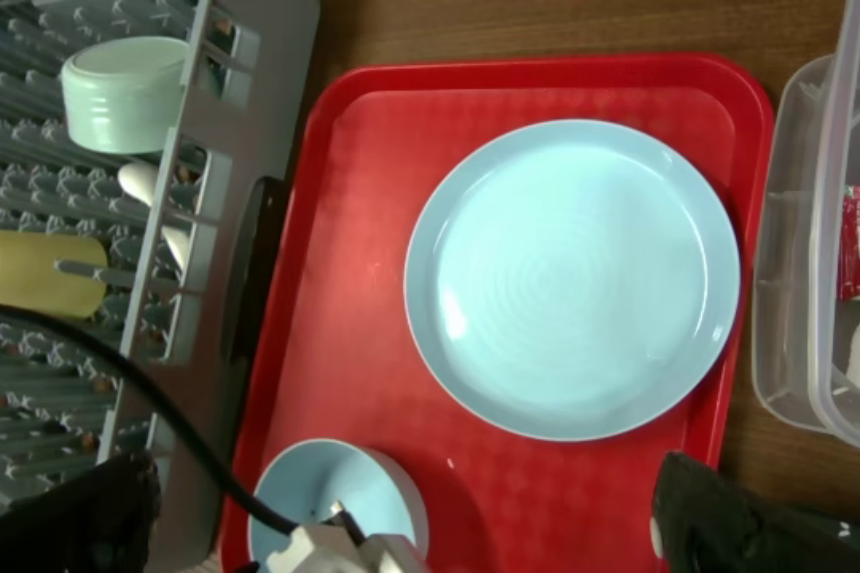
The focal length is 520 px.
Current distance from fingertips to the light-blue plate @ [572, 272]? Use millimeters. 237 mm
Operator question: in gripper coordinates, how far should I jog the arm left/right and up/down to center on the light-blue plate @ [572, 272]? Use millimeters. right by 97 mm and down by 50 mm
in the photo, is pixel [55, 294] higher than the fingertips yes
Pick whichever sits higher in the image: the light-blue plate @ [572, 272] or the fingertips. the light-blue plate @ [572, 272]
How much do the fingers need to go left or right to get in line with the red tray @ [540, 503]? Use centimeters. right by 7.7 cm
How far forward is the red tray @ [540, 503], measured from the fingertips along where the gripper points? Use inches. 5.8 in
